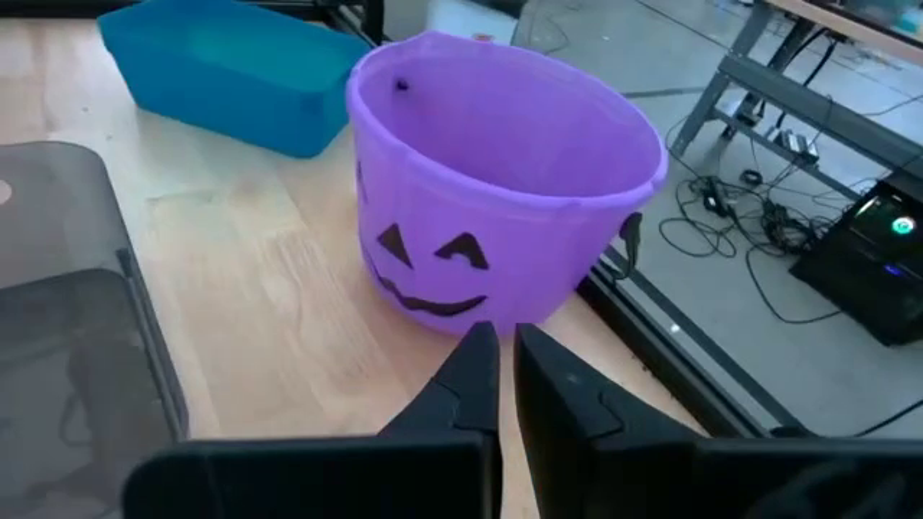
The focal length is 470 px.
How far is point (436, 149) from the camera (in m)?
0.34
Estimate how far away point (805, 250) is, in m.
1.95
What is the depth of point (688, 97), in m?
3.01
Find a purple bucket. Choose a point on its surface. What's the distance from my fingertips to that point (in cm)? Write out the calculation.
Where the fingertips would meet: at (509, 340), depth ≈ 10.9 cm
Purple bucket: at (496, 202), depth ≈ 19.6 cm
Ahead = object depth - fingertip depth = 19.6 - 10.9 = 8.7 cm
Right of the fingertips ≈ 0.3 cm
Down from the fingertips ≈ -4.3 cm
Distance = √(ahead² + right² + down²) = √(8.7² + 0.3² + (-4.3)²) = 9.7 cm
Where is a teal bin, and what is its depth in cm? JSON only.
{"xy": [224, 72], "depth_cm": 35.3}
